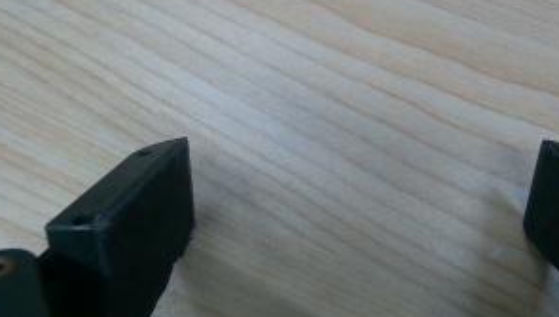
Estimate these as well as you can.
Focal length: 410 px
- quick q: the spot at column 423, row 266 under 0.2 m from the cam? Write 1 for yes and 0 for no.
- 1
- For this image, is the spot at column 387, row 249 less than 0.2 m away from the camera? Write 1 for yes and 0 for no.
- 1
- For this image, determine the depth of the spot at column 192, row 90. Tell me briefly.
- I'd estimate 0.123 m.
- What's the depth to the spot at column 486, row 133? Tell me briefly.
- The depth is 0.107 m.
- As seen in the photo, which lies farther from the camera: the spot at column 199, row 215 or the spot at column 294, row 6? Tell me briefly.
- The spot at column 294, row 6 is farther.
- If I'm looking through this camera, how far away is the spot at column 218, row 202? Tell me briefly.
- It's about 0.107 m away.
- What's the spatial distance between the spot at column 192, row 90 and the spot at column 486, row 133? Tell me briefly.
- approx 0.084 m
